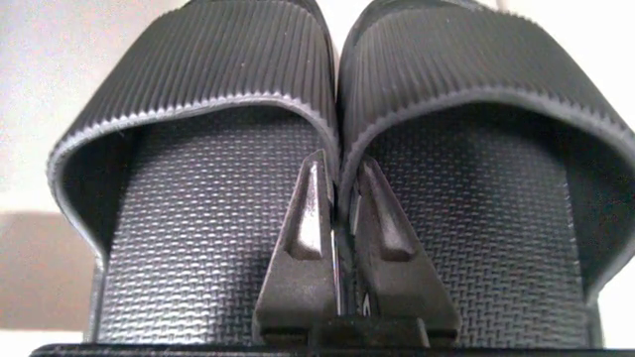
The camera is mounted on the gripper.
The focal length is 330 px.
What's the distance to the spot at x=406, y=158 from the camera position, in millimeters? approximately 142 mm
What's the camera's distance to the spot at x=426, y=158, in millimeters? approximately 144 mm
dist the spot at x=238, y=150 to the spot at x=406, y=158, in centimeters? approximately 7.2 cm
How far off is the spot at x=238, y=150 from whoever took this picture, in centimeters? approximately 13.3 cm
